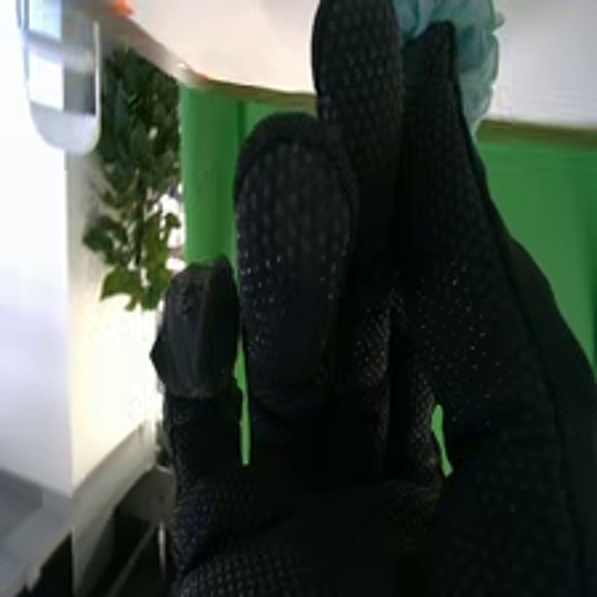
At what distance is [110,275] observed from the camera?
7.791ft

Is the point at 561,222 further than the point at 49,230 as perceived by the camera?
No

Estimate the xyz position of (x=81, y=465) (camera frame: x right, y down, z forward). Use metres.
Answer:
(-1.758, 0.760, 2.386)

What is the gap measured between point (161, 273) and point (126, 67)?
3.004 feet

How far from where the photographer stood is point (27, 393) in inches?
88.13

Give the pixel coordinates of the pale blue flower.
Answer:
(459, 43)

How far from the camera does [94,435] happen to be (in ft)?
8.107

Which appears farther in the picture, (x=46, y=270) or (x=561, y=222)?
(x=46, y=270)

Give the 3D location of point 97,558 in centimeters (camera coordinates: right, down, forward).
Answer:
(-179.4, 129.9, 262.5)

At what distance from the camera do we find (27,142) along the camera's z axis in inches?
80.49

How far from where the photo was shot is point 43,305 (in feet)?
7.076

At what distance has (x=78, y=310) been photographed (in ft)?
7.291

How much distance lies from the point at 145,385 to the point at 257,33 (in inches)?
126.30

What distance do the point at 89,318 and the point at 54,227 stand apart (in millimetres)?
439

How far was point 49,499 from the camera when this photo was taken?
2328 mm

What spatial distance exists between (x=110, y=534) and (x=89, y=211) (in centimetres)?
167.1

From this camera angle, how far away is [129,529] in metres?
2.758
